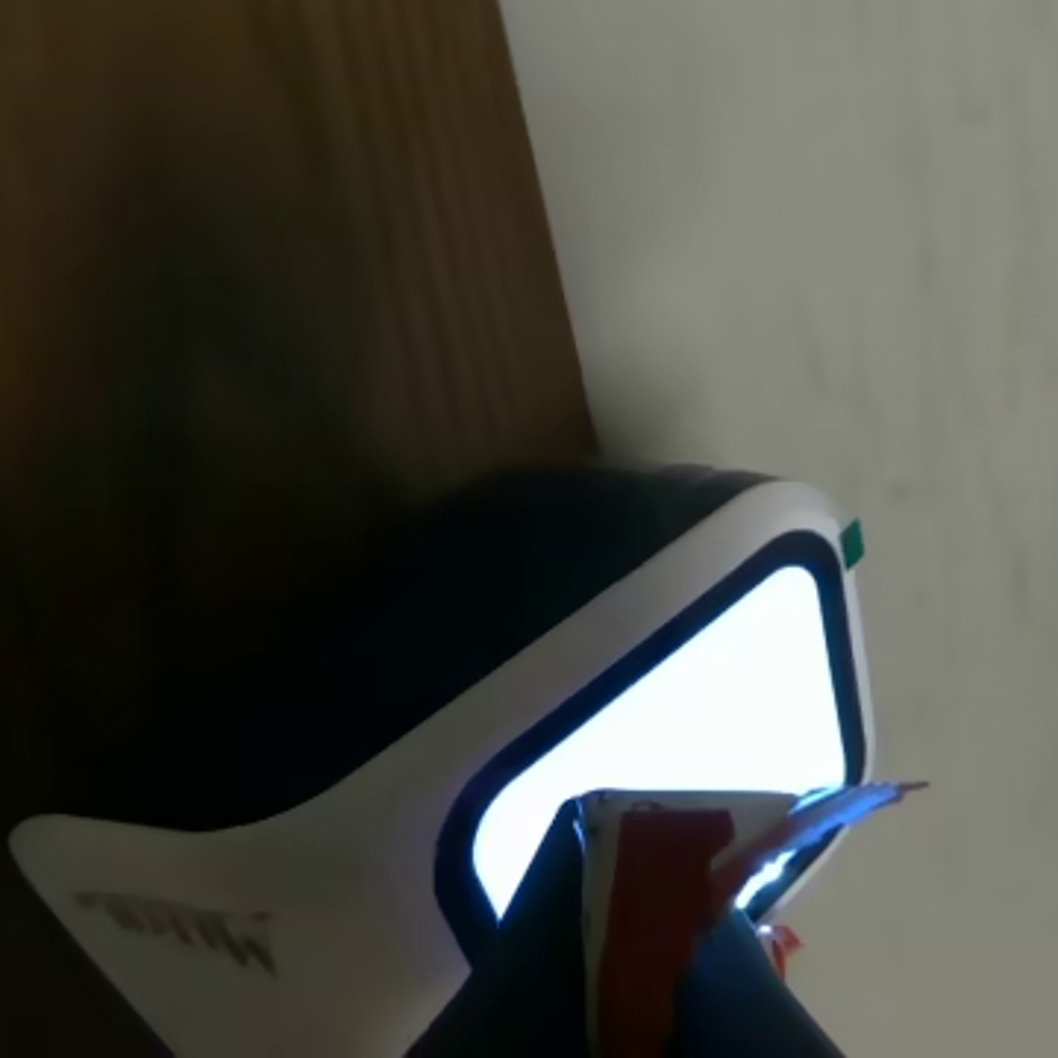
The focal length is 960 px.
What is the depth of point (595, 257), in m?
0.23
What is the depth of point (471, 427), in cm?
21.6
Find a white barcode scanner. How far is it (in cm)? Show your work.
Position in the image: (595, 642)
Edges: (100, 967), (855, 523)
Span in the image = √((855 − 100)² + (967 − 523)²) = 876 px
Physical span ≈ 13.2 cm
Distance = focal length × physical span / span in the image = 960 × 13.2 / 876 = 14.5 cm
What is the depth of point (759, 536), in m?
0.15
